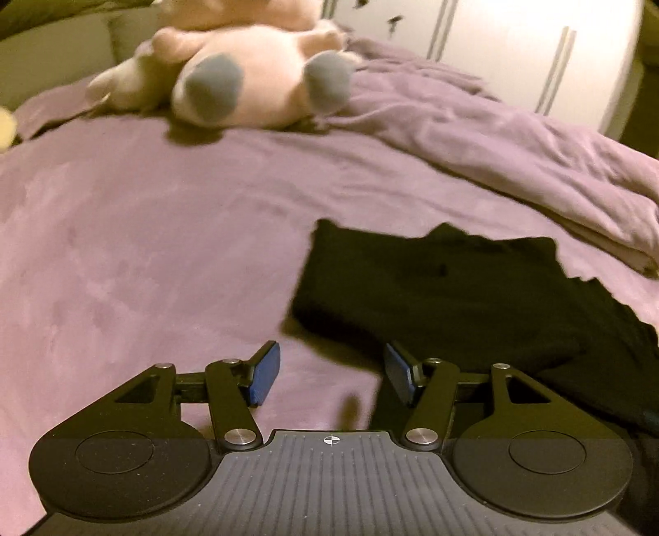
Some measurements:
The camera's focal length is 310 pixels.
Give the range difference of the surface at (x=208, y=137) relative to the surface at (x=243, y=351). Answer in meters. Roughly is fine. Digits only.
Answer:
0.23
Depth reading at the surface at (x=171, y=69), in meters? Roughly is fine. Digits only.
Answer:
0.44
Depth estimate for the surface at (x=193, y=149), please. Answer in meters. Roughly is fine. Digits only.
Answer:
0.38
Range to the surface at (x=137, y=335), in meters? Roughly is fine. Digits only.
Answer:
0.17
Going by depth from the camera, is the surface at (x=404, y=225) the nearer one relative to the surface at (x=139, y=414)? Write 1 for yes and 0 for no.
Answer:
0
